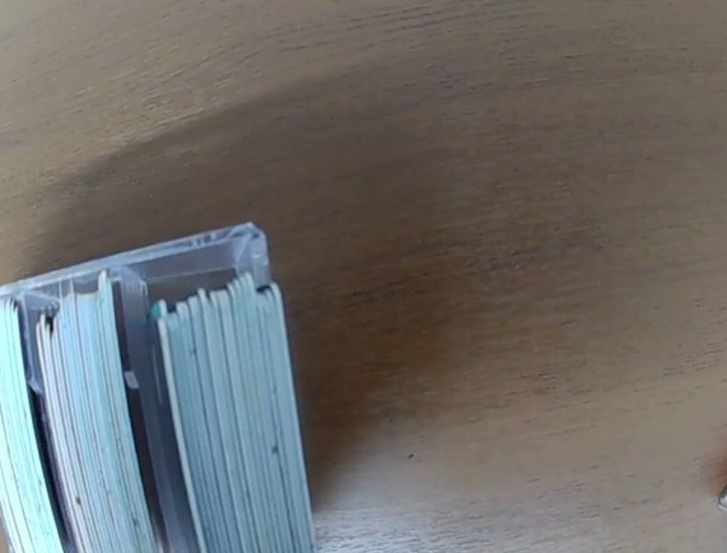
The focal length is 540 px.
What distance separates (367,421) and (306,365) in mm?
24

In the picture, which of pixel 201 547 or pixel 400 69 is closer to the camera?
pixel 201 547

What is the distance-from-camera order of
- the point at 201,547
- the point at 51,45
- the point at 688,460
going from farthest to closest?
1. the point at 51,45
2. the point at 688,460
3. the point at 201,547

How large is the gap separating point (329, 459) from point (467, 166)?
0.316 feet

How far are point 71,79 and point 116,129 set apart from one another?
0.108 feet

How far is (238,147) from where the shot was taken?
16.0 centimetres

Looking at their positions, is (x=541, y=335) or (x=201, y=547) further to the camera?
(x=541, y=335)

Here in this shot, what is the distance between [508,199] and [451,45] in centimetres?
5.2

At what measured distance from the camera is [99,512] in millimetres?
91

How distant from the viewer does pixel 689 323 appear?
0.485 feet

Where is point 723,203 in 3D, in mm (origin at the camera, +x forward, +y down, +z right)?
(148, -26, 122)

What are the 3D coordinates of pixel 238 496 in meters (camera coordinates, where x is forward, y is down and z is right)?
(0.082, 0.036, -0.021)

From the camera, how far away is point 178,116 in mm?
162

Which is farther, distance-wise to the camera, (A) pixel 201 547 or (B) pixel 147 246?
(B) pixel 147 246

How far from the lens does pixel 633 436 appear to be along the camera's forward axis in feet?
0.486

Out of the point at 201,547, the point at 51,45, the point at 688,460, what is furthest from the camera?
the point at 51,45

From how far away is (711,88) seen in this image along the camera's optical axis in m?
0.149

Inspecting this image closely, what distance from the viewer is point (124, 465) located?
0.300 feet

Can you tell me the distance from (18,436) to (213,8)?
0.147 meters

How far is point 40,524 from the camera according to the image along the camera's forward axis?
0.336 feet

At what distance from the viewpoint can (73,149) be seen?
16.5cm

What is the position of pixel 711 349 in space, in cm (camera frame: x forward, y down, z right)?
(14.7, 2.2, 11.5)

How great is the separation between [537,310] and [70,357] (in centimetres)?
12.4
